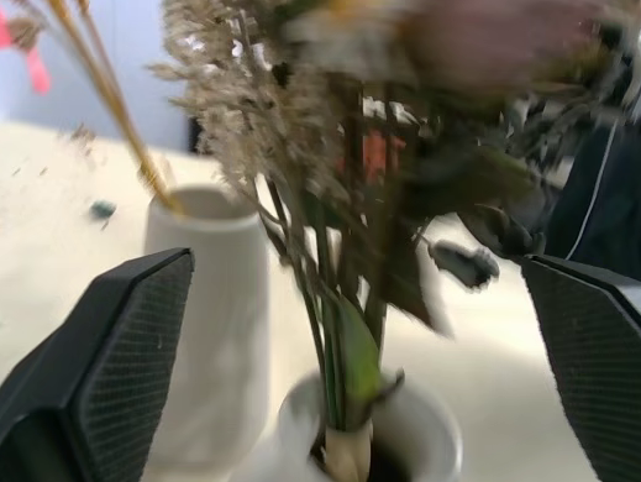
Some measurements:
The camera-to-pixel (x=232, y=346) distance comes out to 0.24 m.
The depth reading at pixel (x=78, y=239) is 0.45 m.
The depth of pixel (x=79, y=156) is 0.64 m.
